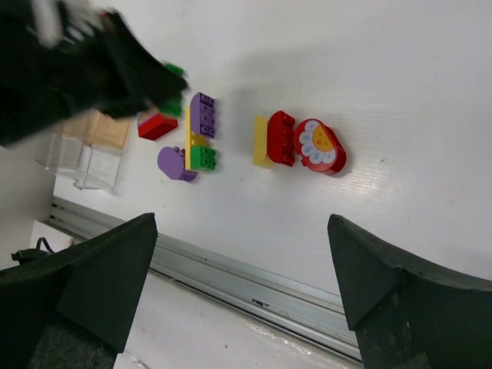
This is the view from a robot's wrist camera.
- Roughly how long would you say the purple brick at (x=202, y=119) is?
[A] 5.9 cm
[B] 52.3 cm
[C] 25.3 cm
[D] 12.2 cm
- A
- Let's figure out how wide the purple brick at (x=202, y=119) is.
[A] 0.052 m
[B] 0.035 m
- B
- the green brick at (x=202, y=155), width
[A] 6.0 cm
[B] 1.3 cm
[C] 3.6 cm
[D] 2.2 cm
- C
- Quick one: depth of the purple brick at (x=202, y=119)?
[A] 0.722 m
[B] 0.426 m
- B
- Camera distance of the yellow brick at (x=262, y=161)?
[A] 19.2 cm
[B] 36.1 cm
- B
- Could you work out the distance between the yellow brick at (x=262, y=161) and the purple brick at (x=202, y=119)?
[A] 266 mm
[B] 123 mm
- B
